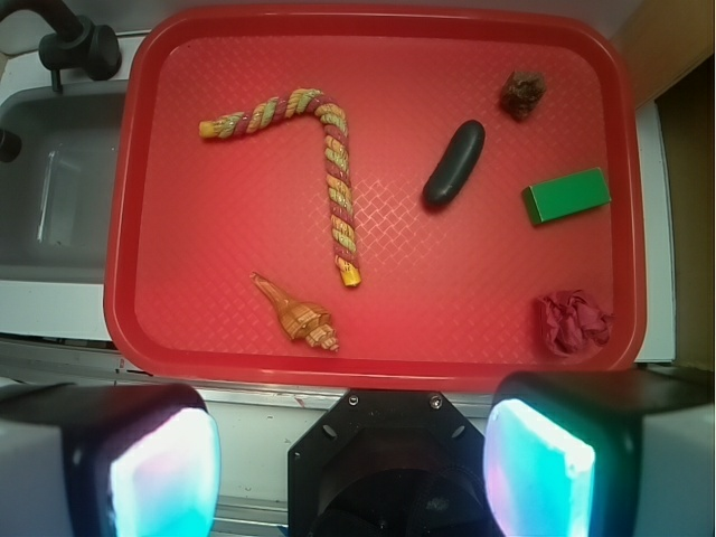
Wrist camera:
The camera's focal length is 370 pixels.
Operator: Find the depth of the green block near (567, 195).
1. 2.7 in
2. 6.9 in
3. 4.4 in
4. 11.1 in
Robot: 4
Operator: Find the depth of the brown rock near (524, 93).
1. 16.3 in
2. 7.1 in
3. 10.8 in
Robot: 3
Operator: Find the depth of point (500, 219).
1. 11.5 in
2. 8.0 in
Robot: 1
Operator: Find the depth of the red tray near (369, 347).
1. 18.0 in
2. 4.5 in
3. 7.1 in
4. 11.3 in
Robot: 4
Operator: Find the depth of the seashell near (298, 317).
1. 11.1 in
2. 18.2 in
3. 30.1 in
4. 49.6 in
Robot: 1
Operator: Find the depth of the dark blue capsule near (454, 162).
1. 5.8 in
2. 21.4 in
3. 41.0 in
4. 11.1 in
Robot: 4
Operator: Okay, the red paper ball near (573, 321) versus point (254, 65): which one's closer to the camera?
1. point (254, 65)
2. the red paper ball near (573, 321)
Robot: 2
